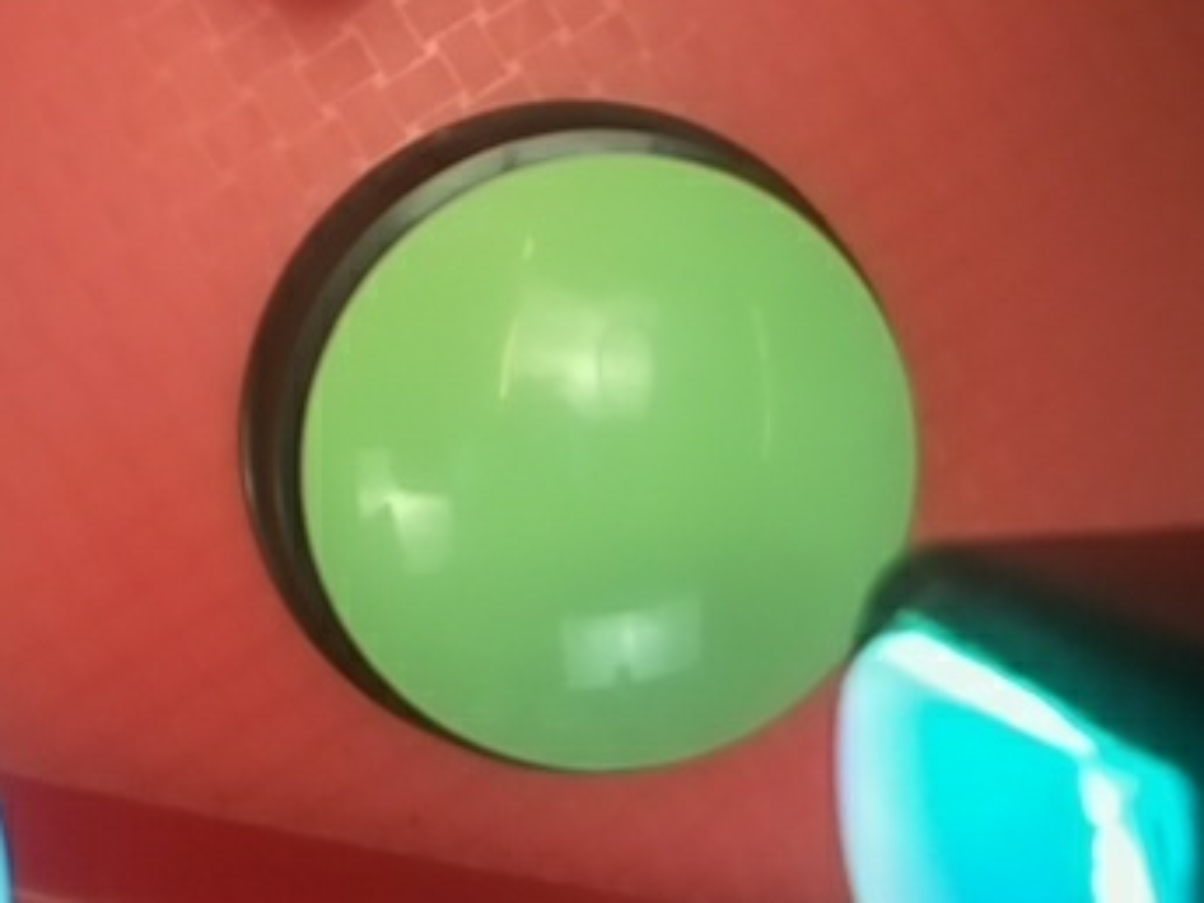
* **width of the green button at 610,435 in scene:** 0.070 metres.
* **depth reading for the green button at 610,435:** 0.128 metres.
